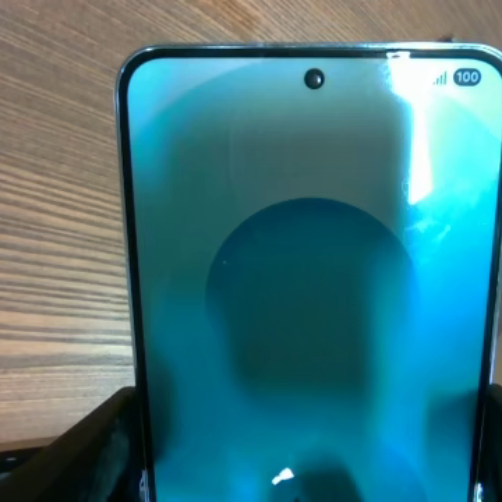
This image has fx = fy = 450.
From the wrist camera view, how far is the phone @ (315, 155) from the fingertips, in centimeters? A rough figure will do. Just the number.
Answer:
5
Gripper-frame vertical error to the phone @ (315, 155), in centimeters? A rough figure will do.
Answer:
up: 5
